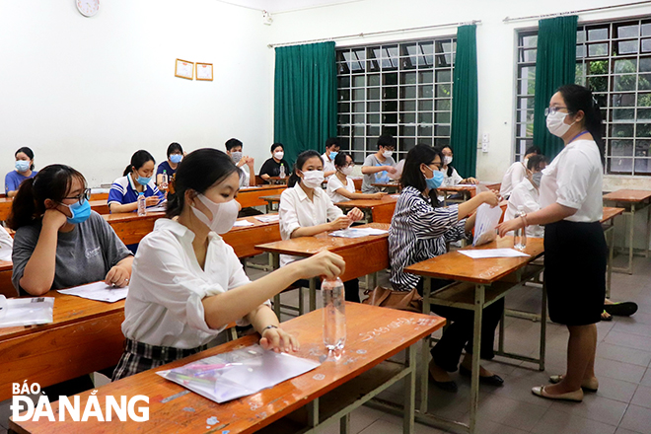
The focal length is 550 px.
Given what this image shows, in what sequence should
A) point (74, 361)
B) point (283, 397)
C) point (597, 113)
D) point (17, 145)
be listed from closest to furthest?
point (283, 397) → point (74, 361) → point (597, 113) → point (17, 145)

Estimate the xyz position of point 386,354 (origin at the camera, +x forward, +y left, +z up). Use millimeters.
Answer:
(1425, -157, -356)

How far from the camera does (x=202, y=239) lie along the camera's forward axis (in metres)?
1.60

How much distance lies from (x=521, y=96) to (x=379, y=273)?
11.3ft

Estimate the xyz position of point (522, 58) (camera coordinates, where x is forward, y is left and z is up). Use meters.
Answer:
(7.10, -2.54, 2.04)

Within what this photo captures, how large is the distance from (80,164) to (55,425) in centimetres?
642

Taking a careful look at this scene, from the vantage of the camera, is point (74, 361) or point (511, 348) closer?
point (74, 361)

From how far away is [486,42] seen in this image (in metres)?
7.16

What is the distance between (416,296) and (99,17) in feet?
20.3

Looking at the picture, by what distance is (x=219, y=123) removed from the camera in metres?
8.59

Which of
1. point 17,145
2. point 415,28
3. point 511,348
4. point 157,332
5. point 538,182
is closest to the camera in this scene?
point 157,332

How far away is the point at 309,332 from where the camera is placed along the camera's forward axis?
160 cm

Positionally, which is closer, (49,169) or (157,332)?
(157,332)

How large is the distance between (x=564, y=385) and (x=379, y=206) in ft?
8.74

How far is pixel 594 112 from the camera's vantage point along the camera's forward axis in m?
2.55

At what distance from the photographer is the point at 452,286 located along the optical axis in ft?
8.70

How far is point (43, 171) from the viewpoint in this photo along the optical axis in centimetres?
213

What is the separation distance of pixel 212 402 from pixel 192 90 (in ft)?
24.8

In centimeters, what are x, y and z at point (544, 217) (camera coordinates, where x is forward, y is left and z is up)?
(246, -98, 0)

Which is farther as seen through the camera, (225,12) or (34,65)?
(225,12)

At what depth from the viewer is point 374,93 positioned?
27.6 feet

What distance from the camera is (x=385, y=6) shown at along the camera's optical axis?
313 inches

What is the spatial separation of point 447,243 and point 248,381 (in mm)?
2274
